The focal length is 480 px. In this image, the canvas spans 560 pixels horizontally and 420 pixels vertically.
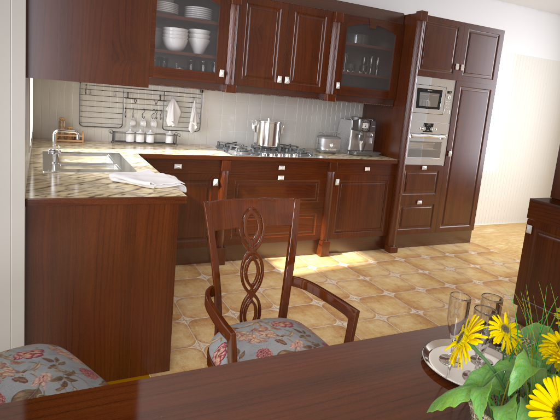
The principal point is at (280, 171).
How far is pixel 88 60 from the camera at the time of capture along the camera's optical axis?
183 cm

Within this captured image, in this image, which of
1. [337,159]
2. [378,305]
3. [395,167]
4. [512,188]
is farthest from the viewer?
[512,188]

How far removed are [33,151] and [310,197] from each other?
6.53 ft

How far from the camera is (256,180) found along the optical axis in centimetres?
360

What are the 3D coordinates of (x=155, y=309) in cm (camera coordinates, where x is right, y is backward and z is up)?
(-54, -210, -60)

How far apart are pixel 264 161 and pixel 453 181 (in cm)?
194

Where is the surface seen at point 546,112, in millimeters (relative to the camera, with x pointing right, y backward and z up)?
(3156, -5734, 699)

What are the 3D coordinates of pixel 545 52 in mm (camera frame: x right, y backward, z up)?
(3046, -5547, 1360)

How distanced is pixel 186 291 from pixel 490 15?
13.8 feet

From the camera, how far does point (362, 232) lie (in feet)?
13.5

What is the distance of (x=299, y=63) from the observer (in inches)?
146

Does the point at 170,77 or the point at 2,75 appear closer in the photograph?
the point at 2,75

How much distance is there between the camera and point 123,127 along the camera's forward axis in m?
3.67

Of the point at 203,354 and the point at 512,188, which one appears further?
the point at 512,188

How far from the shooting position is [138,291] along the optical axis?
2.06 meters

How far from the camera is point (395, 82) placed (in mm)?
4132

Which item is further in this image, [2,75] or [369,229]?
[369,229]

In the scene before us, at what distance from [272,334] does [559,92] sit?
225 inches

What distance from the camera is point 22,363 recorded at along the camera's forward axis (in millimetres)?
1130

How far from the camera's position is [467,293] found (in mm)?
3434

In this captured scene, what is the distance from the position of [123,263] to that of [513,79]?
16.1ft

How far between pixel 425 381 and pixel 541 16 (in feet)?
18.4

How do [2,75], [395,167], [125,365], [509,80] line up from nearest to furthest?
[2,75] < [125,365] < [395,167] < [509,80]
